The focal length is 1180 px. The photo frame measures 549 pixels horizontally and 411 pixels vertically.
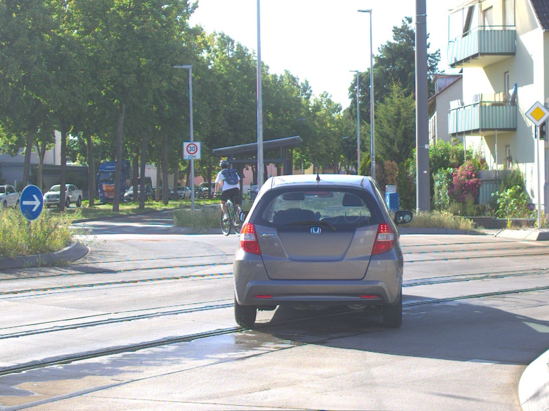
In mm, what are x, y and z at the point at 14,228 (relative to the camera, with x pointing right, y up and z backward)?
(-4241, -383, -19245)

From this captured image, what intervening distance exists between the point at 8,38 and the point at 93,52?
657 centimetres

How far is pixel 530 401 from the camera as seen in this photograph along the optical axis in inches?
316

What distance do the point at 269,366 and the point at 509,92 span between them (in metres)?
36.9

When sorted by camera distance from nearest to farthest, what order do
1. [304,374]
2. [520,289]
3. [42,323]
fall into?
[304,374], [42,323], [520,289]

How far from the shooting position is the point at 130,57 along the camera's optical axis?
54.7 meters

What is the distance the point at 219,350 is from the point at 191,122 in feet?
200

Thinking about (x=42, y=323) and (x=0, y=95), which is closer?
(x=42, y=323)

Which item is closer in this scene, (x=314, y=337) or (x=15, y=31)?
(x=314, y=337)

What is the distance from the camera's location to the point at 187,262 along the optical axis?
19.8 m

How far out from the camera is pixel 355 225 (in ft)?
40.5

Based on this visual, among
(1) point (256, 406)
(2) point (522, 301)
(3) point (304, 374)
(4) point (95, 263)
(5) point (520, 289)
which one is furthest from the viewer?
(4) point (95, 263)

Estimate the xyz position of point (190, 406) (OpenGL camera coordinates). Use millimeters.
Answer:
(-576, -1366, -8067)

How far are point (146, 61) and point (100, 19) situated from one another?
3.63m

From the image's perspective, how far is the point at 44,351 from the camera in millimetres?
10265

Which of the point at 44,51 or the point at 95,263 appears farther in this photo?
the point at 44,51

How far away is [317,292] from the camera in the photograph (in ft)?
35.5

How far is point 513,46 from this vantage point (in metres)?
42.5

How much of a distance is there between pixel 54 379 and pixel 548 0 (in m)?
34.2

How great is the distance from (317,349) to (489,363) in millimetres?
1727

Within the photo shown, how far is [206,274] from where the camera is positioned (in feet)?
58.5

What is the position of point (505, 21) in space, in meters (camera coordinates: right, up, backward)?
(8.95, 7.09, -45.34)

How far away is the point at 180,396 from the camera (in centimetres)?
833
